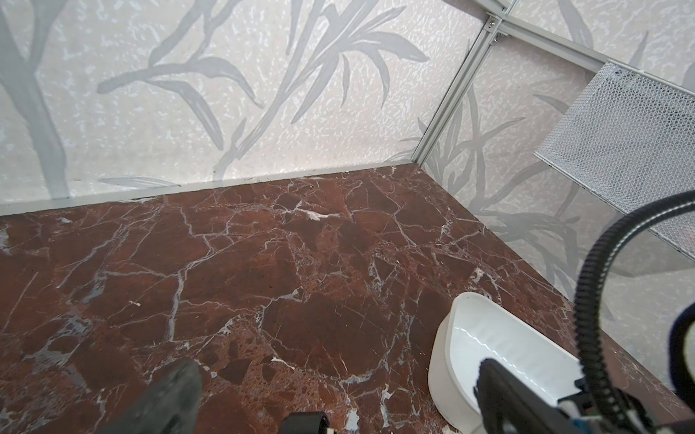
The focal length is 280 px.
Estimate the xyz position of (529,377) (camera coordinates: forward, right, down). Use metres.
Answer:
(0.423, 0.264, 0.219)

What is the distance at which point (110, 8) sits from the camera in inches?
11.36

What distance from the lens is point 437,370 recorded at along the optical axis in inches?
13.19

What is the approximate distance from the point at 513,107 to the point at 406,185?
1.017ft

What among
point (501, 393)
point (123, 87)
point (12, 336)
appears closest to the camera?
point (501, 393)

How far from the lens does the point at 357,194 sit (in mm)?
603

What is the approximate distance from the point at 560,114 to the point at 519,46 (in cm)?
17.6

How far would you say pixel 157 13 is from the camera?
0.31m

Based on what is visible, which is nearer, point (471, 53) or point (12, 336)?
point (12, 336)

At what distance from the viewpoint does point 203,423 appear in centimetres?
25.0

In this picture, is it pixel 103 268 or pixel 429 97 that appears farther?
pixel 429 97

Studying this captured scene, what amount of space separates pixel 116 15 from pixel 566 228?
87.1cm

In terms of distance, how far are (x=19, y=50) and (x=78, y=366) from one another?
0.958ft

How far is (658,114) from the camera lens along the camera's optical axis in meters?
0.52

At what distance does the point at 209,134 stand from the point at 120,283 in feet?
0.78

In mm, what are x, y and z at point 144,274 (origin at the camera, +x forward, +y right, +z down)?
(320, -235, 62)

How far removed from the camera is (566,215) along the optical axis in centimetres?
66.4

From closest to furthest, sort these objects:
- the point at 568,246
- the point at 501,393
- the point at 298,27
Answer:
1. the point at 501,393
2. the point at 298,27
3. the point at 568,246

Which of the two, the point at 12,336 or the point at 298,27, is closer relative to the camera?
the point at 12,336

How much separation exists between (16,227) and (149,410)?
395 mm

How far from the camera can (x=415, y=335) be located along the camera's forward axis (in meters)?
0.41

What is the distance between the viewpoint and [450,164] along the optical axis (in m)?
0.83

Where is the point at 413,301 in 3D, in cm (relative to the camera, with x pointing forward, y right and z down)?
(44.7, 10.2, 12.4)
